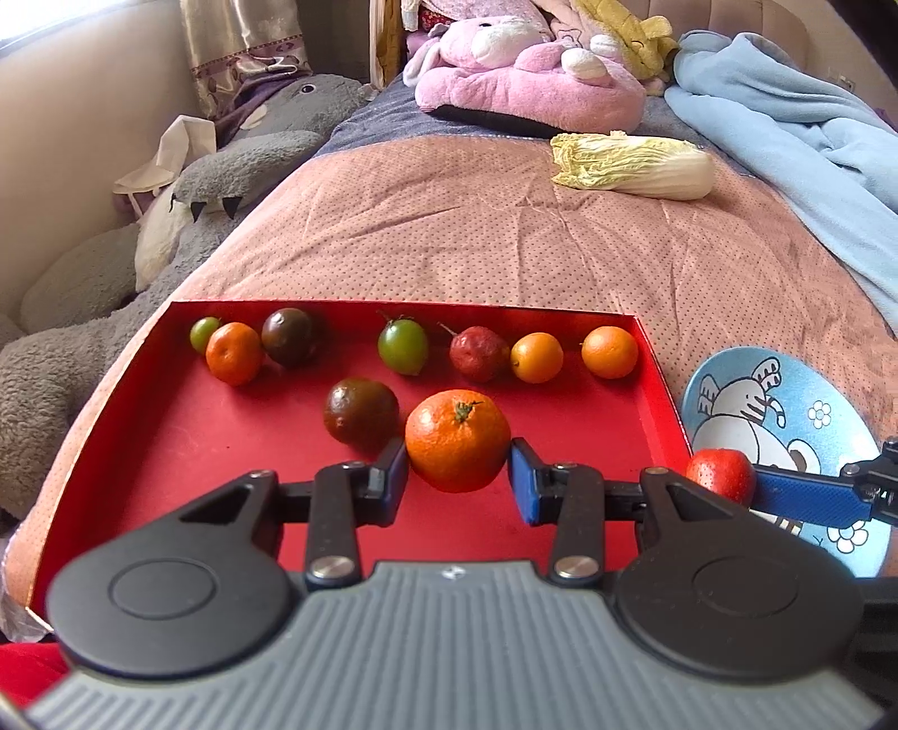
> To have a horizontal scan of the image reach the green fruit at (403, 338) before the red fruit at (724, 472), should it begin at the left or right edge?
left
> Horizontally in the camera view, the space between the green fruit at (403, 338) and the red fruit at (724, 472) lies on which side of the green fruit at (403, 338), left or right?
right
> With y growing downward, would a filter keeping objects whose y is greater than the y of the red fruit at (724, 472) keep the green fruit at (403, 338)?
no
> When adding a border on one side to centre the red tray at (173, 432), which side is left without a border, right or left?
right
